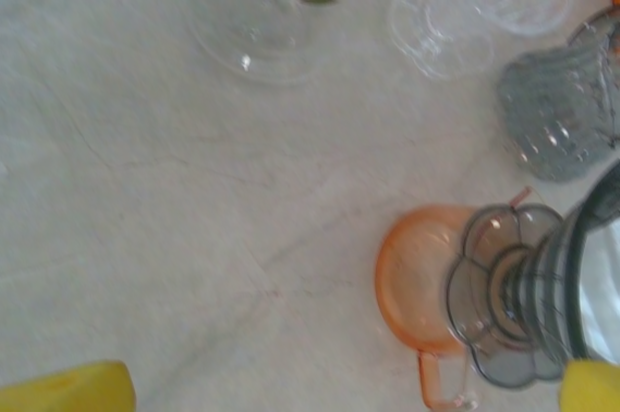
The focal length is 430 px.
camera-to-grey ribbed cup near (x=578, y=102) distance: 28 cm
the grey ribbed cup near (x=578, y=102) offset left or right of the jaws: 16 cm to the right
